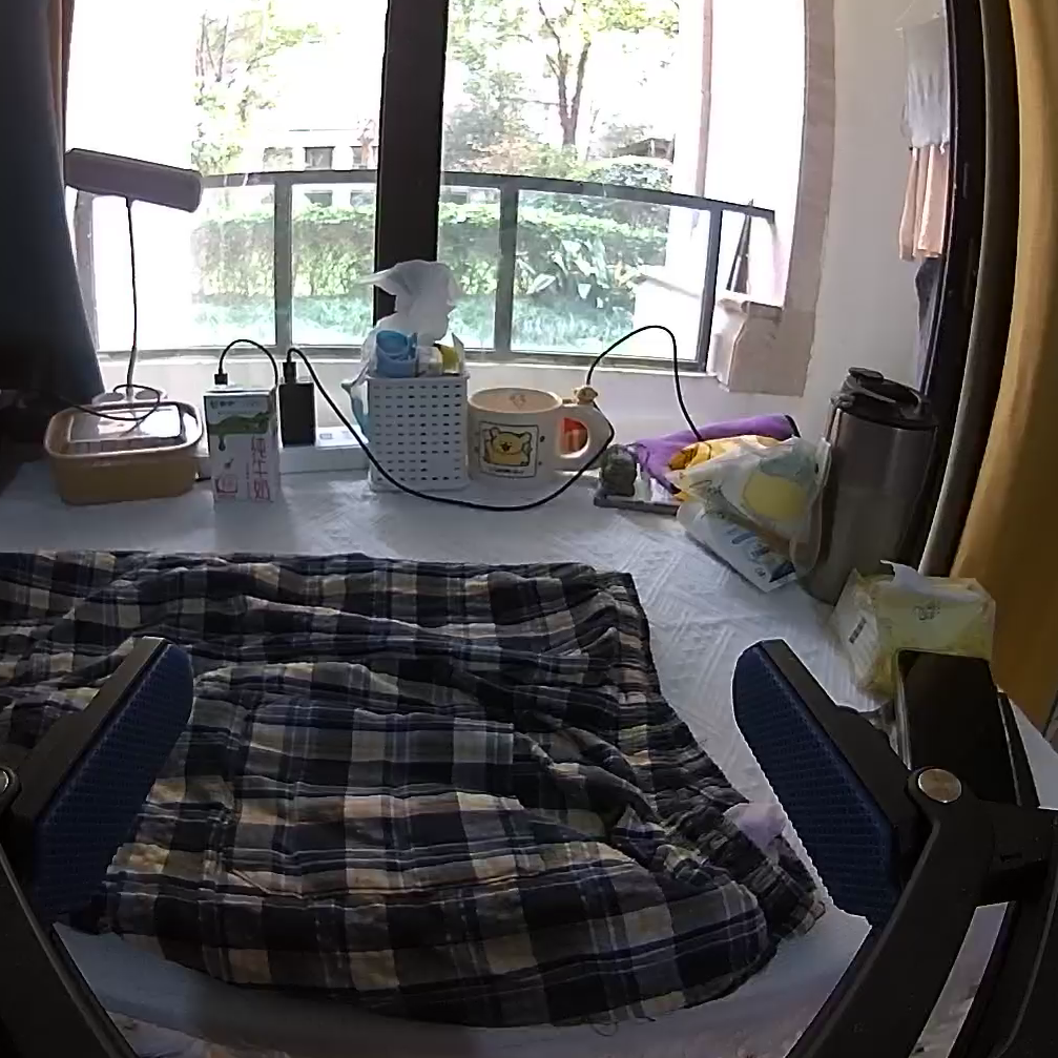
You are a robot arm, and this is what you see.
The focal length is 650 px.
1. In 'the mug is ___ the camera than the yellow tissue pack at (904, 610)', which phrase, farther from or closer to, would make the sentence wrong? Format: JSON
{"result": "closer to"}
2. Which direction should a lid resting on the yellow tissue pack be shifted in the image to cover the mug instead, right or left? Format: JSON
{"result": "left"}
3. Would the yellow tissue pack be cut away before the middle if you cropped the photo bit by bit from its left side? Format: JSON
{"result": "no"}
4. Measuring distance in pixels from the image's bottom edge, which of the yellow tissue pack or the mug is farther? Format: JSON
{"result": "the mug"}
